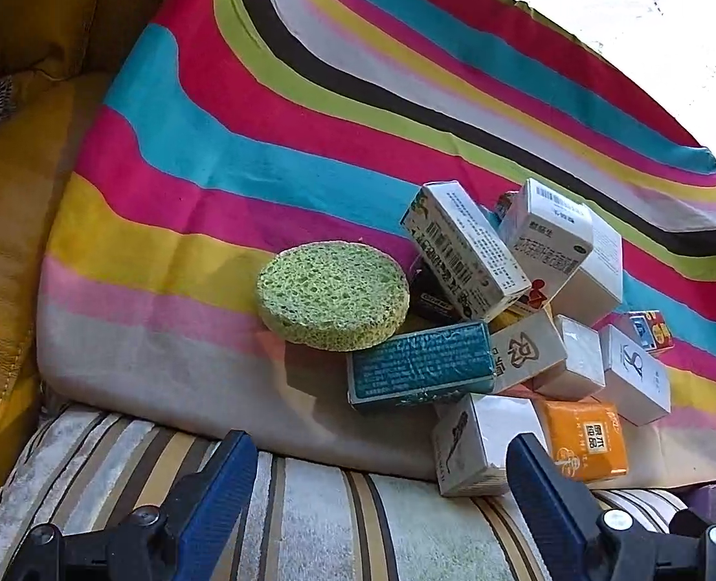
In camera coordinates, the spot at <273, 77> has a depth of 32.2 centimeters.
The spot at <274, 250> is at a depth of 23.8 centimeters.
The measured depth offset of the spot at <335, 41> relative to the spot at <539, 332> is 19.1 centimeters.
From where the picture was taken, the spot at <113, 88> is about 18.6 centimeters away.
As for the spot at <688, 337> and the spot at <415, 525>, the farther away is the spot at <688, 337>.
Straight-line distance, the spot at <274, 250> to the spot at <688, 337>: 46.6 centimeters.
